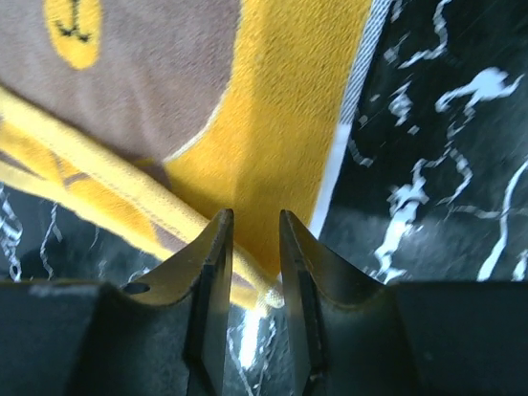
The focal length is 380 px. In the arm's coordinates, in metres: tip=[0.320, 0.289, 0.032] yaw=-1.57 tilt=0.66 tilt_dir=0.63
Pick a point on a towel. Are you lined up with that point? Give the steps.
Towel: at (153, 82)
Where the gripper would land if lowered vertically: (270, 204)
Gap right in the picture ≈ -0.052 m
Gap up in the picture ≈ 0.050 m
Picture right, in the arm's axes = (cos(yaw), sin(yaw)) = (cos(-1.57), sin(-1.57)) = (0.001, -1.000)
Picture up, in the arm's axes = (-sin(yaw), cos(yaw)) = (1.000, 0.001)
Move = gap right * picture right + gap up * picture up = -0.052 * (0.001, -1.000) + 0.050 * (1.000, 0.001) = (0.050, 0.052) m
New position = tip + move = (0.320, 0.289) + (0.050, 0.052) = (0.370, 0.341) m
Distance to move = sqrt(0.050^2 + 0.052^2) = 0.072 m
Lined up (within 0.02 m)? 0.072 >= 0.02, so no
